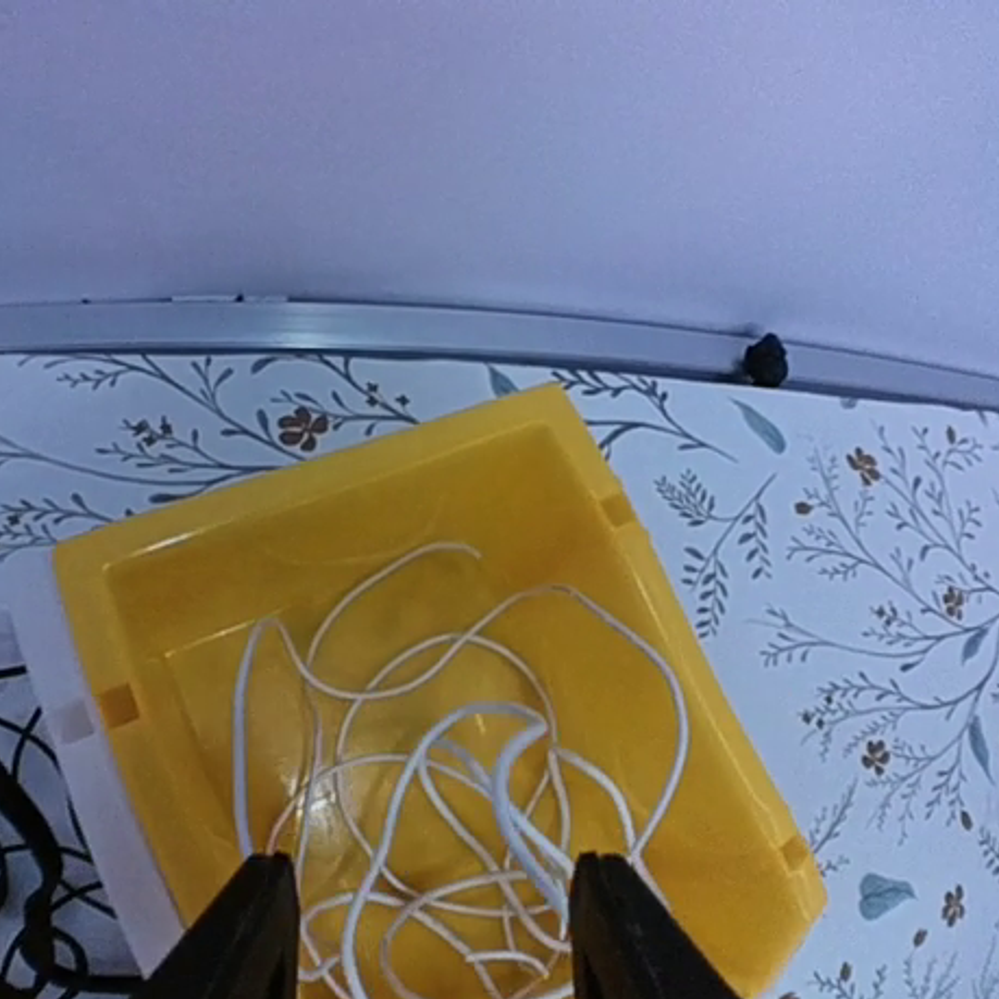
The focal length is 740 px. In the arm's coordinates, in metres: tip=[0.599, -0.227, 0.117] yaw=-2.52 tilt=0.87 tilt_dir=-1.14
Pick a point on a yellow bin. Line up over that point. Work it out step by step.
Yellow bin: pixel (166, 588)
Where the gripper would land: (351, 848)
Error right in the image ≈ -0.046 m
Error up in the image ≈ 0.054 m
Image right, in the arm's axes = (cos(yaw), sin(yaw)) = (cos(-2.52), sin(-2.52)) = (-0.813, -0.582)
Image up, in the arm's axes = (-sin(yaw), cos(yaw)) = (0.582, -0.813)
Move = error right · image right + error up · image up = -0.046 · (-0.813, -0.582) + 0.054 · (0.582, -0.813) = (0.069, -0.017) m
New position = tip + move = (0.599, -0.227) + (0.069, -0.017) = (0.668, -0.244) m
Length of the move = √(0.069² + (-0.017)²) = 0.071 m
Already lined up (within 0.02 m)? 0.071 ≥ 0.02, so no
